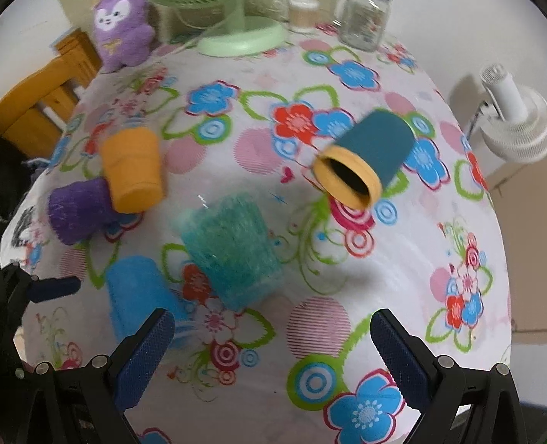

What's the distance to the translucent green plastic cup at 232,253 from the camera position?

156 mm

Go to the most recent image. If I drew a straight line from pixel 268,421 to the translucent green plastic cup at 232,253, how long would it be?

159 mm

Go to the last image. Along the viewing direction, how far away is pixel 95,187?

186 mm

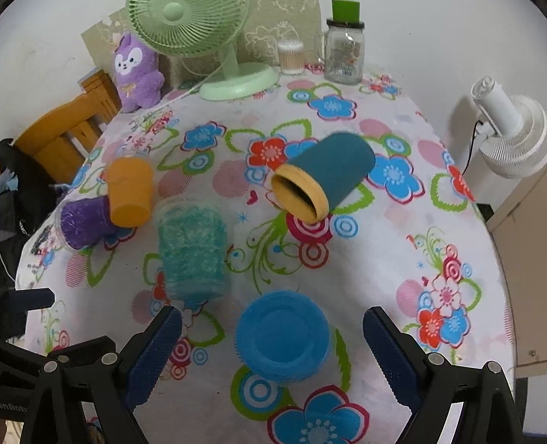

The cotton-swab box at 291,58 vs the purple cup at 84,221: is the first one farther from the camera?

yes

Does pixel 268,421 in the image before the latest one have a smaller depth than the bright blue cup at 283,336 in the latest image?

no

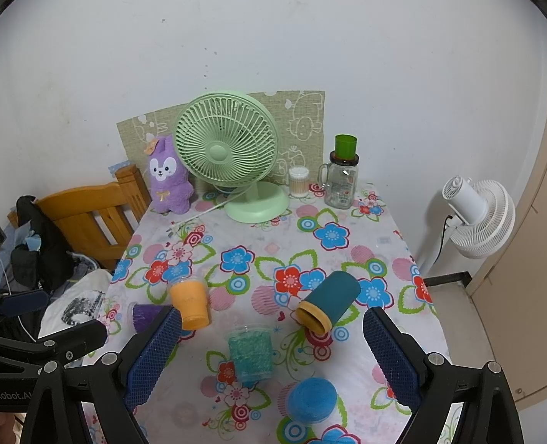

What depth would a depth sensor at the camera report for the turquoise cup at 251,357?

283 mm

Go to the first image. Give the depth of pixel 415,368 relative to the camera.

61 mm

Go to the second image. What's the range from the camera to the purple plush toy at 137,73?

397 mm

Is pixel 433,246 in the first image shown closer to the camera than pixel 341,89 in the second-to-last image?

yes

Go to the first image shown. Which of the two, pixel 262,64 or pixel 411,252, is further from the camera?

pixel 262,64

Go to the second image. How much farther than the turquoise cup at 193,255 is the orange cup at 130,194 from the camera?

62 mm

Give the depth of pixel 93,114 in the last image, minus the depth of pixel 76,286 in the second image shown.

280 mm

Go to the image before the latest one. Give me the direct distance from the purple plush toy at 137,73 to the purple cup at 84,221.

388 mm

